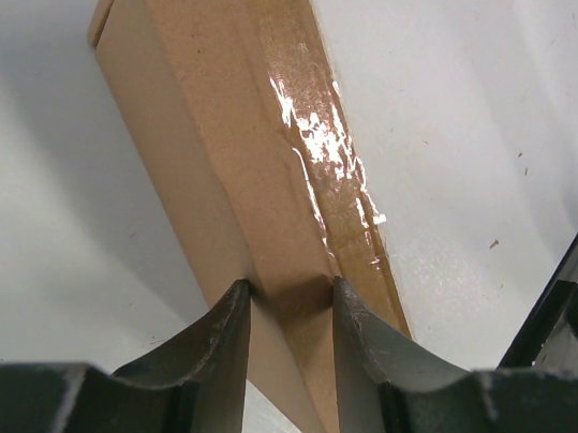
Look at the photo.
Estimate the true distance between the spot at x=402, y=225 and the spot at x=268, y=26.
The distance is about 7.6 inches.

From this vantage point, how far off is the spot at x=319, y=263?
Approximately 5.5 inches.

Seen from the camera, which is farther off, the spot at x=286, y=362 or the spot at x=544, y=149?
The spot at x=544, y=149, it's more distant.

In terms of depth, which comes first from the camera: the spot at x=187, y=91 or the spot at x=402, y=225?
The spot at x=187, y=91, I think.

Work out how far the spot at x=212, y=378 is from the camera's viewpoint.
Looks like 2.8 inches.

